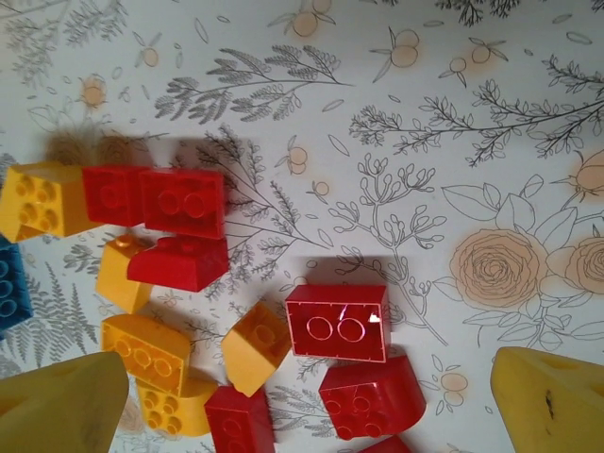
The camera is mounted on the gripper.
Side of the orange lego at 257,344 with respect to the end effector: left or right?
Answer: left
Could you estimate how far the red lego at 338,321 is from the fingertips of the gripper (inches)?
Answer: 3.5 inches
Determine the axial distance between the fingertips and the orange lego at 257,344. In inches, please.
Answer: 3.1 inches
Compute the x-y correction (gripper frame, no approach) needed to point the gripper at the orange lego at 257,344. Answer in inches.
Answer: 1.0 inches left, then 2.6 inches down
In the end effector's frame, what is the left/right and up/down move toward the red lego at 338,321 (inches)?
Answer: 0.6 inches right, then 1.8 inches down
